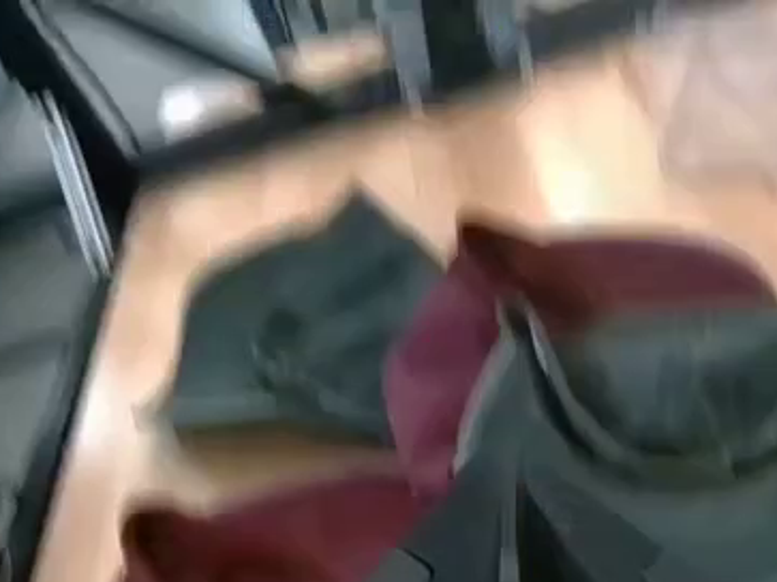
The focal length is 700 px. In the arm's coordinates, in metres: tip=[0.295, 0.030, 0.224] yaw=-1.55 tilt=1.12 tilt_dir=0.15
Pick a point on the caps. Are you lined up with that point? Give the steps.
Caps: pixel (705, 407)
Where the gripper would land if lowered straight down: below the picture
Gap right in the picture ≈ 0.062 m
Gap up in the picture ≈ 0.141 m
Picture right, in the arm's axes = (cos(yaw), sin(yaw)) = (cos(-1.55), sin(-1.55)) = (0.021, -1.000)
Picture up, in the arm's axes = (-sin(yaw), cos(yaw)) = (1.000, 0.021)
Move = gap right · picture right + gap up · picture up = 0.062 · (0.021, -1.000) + 0.141 · (1.000, 0.021) = (0.142, -0.059) m
Goal = tip + move = (0.295, 0.030) + (0.142, -0.059) = (0.437, -0.029) m
Length of the move = √(0.142² + (-0.059)²) = 0.154 m
Lined up (within 0.02 m)? 0.154 ≥ 0.02, so no
